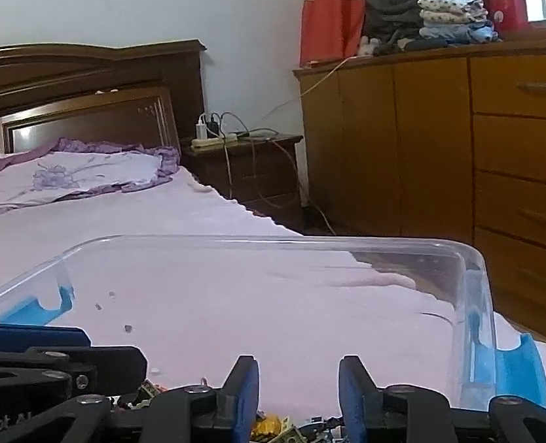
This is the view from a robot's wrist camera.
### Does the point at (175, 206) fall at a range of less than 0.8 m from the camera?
nope

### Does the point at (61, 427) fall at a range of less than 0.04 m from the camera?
nope

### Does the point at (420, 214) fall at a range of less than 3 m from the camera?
yep

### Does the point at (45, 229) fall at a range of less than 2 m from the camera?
yep

